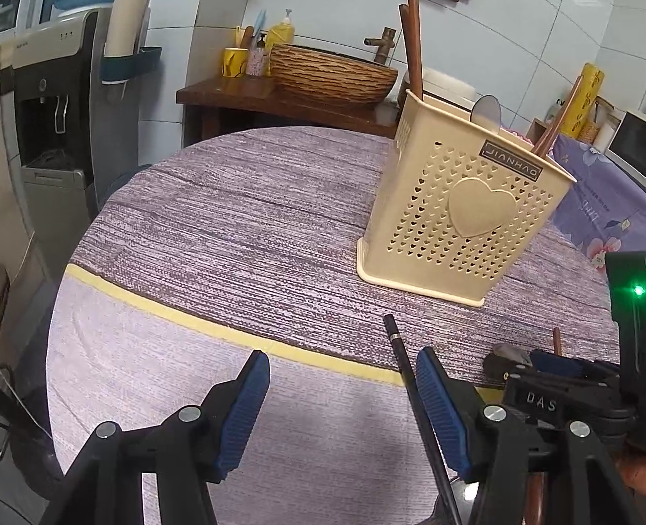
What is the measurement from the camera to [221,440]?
0.068 meters

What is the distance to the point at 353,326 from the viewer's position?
8.79 inches

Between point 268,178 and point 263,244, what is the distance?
12.3 cm

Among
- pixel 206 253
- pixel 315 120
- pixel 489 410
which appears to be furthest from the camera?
pixel 315 120

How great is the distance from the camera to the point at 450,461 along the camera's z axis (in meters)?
0.065

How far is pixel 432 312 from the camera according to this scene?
252mm

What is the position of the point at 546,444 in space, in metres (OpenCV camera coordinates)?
(0.060, 0.049, 0.055)

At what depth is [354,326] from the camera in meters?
0.223

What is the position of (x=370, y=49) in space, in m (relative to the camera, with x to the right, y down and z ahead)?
(0.164, -0.803, 0.937)

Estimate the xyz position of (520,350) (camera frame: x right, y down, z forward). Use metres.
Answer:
(0.180, 0.080, 0.229)

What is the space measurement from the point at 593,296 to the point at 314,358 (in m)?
0.464

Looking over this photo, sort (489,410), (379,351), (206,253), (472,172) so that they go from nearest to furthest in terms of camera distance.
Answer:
(489,410) → (472,172) → (379,351) → (206,253)

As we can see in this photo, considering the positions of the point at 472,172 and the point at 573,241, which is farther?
the point at 573,241

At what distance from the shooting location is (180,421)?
7.0cm

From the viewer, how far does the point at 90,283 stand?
0.191 m

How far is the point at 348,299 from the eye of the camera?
0.242 meters

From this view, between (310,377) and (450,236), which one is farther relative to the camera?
(450,236)

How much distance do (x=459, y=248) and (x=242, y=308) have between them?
17.4 cm

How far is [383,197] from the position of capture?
0.235 metres

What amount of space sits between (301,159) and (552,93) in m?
1.299

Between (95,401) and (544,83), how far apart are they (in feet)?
5.210

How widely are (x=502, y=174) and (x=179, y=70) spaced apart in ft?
2.860
